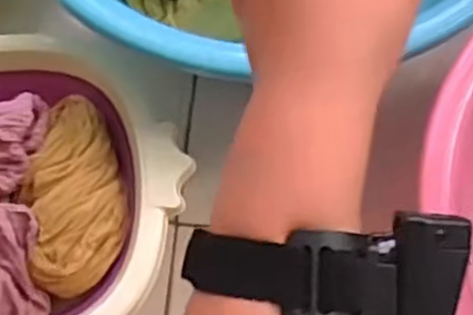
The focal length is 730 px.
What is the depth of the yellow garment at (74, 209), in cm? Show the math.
Opposite edges: (64, 97), (88, 292)
Actual size ≈ 15.1 cm
Size in pixels = √((88 - 64)² + (292 - 97)²) = 196 px
Depth = focal length · actual size / size in pixels = 730 · 15.1 / 196 = 56.2 cm
